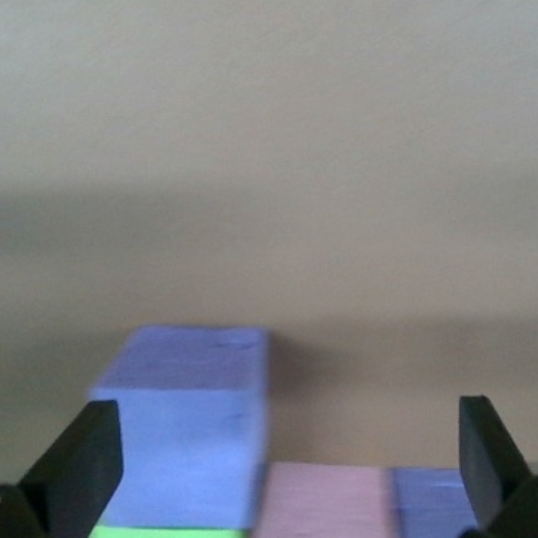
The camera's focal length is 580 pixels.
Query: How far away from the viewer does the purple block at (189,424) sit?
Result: About 0.225 m
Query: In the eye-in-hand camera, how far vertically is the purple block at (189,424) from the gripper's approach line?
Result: 0.037 m down
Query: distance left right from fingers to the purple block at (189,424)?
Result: 0.044 m to the left
